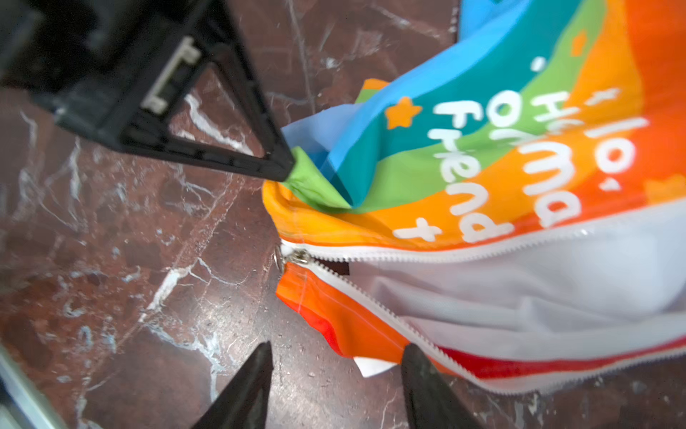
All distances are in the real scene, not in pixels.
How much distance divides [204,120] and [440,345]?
0.25 m

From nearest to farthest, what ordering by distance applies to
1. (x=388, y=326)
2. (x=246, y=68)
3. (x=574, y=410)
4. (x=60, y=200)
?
(x=246, y=68)
(x=388, y=326)
(x=574, y=410)
(x=60, y=200)

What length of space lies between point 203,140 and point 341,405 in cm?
23.1

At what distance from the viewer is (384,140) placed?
0.16 meters

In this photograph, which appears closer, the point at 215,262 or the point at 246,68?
the point at 246,68

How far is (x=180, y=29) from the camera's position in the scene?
0.261 ft

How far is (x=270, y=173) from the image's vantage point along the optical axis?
0.13m

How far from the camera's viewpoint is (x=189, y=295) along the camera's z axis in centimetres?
19.2

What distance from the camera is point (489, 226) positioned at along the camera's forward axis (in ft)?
0.53

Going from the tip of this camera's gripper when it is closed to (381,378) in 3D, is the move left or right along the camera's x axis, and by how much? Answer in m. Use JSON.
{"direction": "right", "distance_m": 0.036}

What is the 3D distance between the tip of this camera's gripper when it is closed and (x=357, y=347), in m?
0.06

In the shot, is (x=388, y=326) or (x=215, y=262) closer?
(x=388, y=326)

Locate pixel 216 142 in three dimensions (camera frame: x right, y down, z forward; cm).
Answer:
(-10.5, -6.1, 21.5)

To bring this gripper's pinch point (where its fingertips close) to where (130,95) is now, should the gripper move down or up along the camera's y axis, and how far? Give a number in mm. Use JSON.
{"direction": "up", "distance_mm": 86}

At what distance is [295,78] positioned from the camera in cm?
22.5

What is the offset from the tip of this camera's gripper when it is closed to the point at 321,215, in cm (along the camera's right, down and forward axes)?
(-0.6, -5.1, 4.7)

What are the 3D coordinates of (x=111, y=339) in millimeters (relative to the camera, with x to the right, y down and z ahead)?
(-174, 89, 188)

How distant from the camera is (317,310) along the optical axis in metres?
0.15

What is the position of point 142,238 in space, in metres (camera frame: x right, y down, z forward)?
(-0.160, 0.017, 0.202)

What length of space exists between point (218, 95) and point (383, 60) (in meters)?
0.16

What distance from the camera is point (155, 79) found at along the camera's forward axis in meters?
0.08

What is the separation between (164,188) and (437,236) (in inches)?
8.83

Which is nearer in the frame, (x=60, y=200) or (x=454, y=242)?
(x=454, y=242)

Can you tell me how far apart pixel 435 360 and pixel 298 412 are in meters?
0.10

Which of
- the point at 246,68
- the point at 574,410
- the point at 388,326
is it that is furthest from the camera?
the point at 574,410

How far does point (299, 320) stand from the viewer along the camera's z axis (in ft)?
0.61

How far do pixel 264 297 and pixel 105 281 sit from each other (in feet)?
0.43
